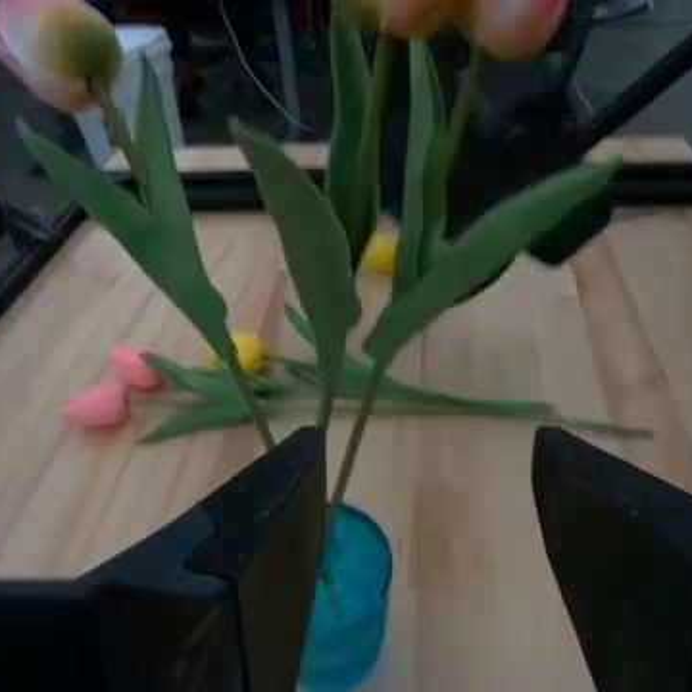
Prompt: To focus on the pink bloom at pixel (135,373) instead of the broad leaf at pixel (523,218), should a photographer set the lens farther or nearer?
Response: Farther.

Prompt: Cropping steadily from the right border, which object starts losing pixels first: the pink bloom or the broad leaf?
Response: The broad leaf.

Prompt: Suppose something hits the pink bloom on the side opposite the broad leaf. Does the pink bloom move left or right in the image?
Response: Right.

